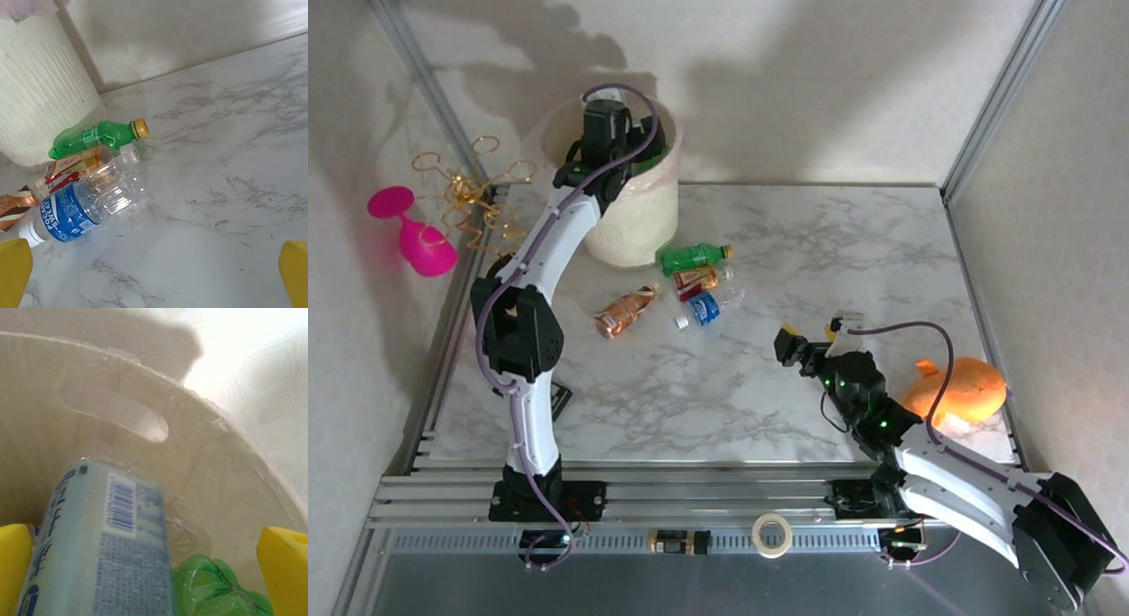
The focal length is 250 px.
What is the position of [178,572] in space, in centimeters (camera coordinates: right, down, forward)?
(1.2, 5.4, 12.2)

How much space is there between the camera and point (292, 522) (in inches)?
5.12

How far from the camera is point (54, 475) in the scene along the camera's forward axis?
25.3 centimetres

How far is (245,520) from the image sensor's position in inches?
5.97

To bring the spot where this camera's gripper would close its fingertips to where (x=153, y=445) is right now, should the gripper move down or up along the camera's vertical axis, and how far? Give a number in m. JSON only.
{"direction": "up", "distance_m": 0.043}

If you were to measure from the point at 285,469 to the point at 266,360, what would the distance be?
165 millimetres

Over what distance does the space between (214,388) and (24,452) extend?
18.0 centimetres

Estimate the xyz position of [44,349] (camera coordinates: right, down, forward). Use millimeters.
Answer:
(-70, -72, 157)

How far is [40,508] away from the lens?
0.927 ft

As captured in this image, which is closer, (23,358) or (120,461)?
(23,358)

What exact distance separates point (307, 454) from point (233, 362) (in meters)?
0.158

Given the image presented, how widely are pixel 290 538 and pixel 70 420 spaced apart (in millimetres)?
174

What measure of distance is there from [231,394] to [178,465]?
0.094 metres

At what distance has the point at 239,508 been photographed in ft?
0.510

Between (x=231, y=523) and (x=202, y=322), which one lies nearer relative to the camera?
(x=231, y=523)

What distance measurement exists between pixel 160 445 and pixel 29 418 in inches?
4.14

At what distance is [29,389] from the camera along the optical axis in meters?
0.173

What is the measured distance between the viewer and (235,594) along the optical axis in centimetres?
10.7

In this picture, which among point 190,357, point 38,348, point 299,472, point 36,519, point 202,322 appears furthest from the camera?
point 299,472

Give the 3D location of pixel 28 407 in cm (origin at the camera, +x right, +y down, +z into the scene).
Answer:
(-9.5, -4.1, 18.4)

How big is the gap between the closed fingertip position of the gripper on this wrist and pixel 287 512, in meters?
0.082

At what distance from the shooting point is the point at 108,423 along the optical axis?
0.662ft

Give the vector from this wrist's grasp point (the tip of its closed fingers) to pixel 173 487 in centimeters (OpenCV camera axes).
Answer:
(2.0, -0.8, 10.7)

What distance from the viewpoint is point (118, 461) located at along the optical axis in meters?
0.228

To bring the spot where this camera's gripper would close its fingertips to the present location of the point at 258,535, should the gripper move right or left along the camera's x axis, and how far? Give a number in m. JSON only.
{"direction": "right", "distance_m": 0.062}

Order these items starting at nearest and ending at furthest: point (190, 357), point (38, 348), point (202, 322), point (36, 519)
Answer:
1. point (38, 348)
2. point (202, 322)
3. point (190, 357)
4. point (36, 519)
